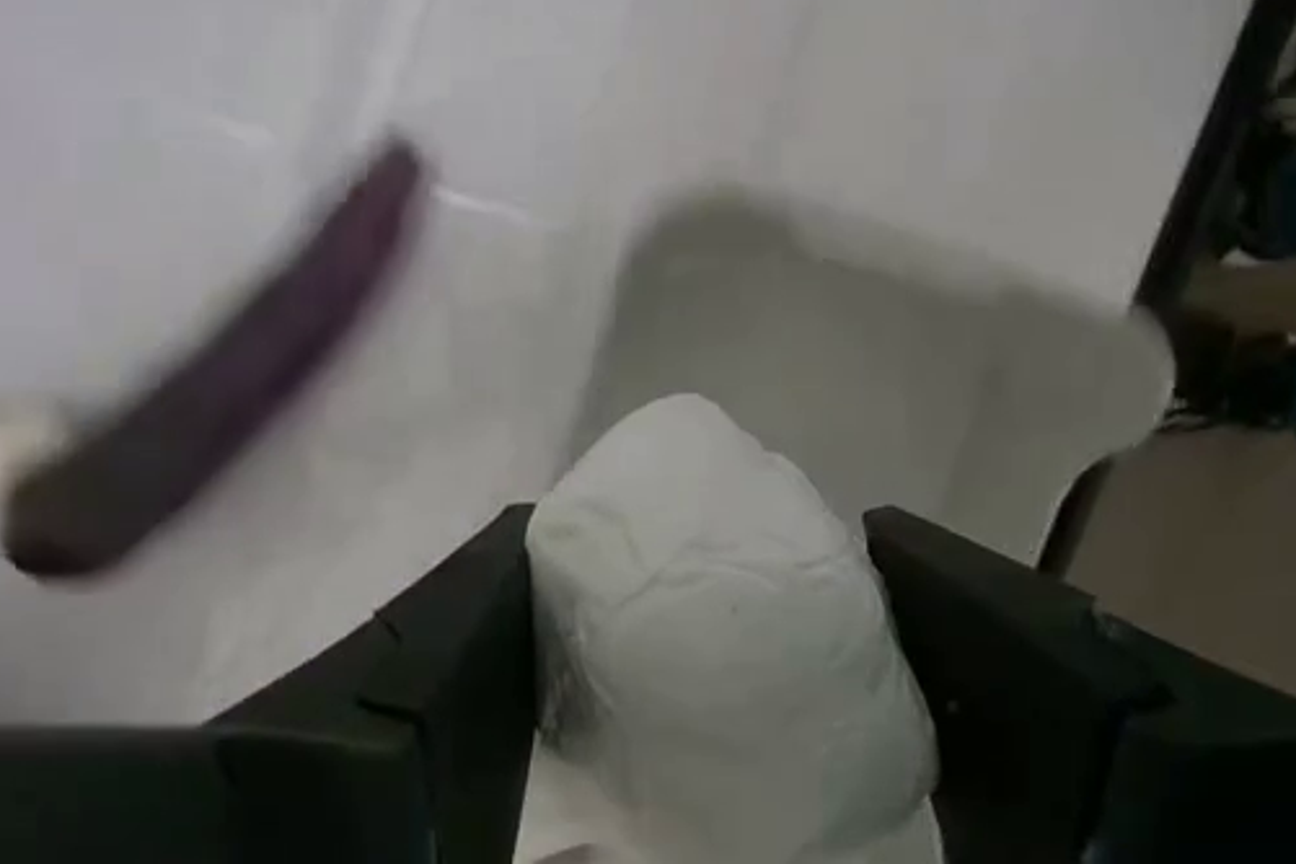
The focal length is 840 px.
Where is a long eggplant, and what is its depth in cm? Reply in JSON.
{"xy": [216, 384], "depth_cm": 23.8}
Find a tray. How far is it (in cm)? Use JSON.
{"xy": [875, 360], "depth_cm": 28.5}
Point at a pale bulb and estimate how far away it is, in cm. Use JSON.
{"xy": [707, 591], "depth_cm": 8.4}
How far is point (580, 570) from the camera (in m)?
0.089
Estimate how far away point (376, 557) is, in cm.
28.5
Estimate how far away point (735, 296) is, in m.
0.278
